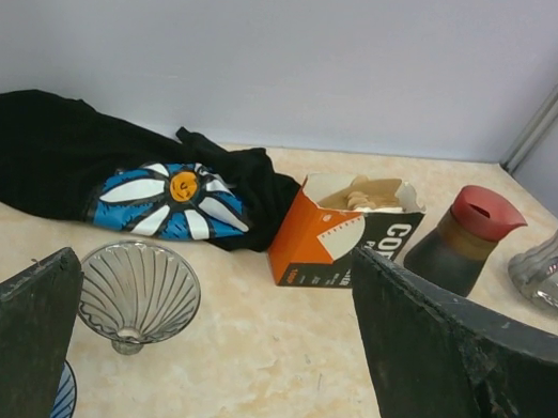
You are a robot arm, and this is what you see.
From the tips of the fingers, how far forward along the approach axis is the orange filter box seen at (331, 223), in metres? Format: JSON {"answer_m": 0.210}
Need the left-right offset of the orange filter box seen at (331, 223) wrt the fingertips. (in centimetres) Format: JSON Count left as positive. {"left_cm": -12.1}
